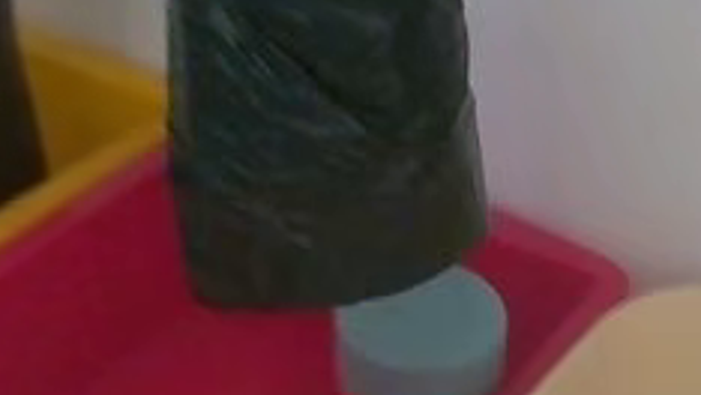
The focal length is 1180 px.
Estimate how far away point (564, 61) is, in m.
0.379
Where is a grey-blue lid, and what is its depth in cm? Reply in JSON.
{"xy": [420, 351], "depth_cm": 32.6}
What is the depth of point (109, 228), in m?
0.399
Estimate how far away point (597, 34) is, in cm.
36.7
